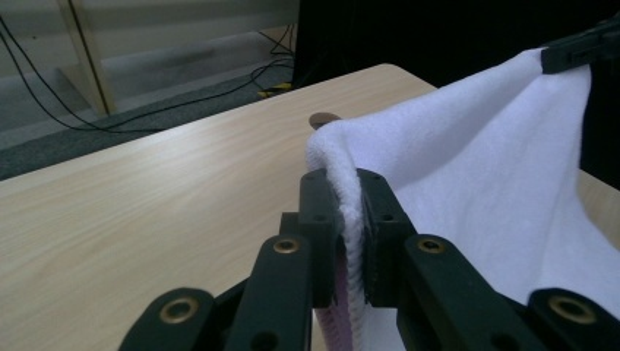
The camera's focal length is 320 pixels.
distance from camera to pixel <560, 120> = 0.9 ft
pixel <174, 94> range from camera = 5.0 ft
camera-to-pixel <189, 40> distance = 4.7 ft
d(pixel <560, 120>, pixel <174, 94>) = 5.1 ft
distant one of pixel <272, 155>, pixel <110, 126> = Pixel <110, 126>
distance from camera to pixel <48, 148> = 3.8 ft
Euclidean distance pixel <110, 126> to pixel <189, 40> = 1.7 ft
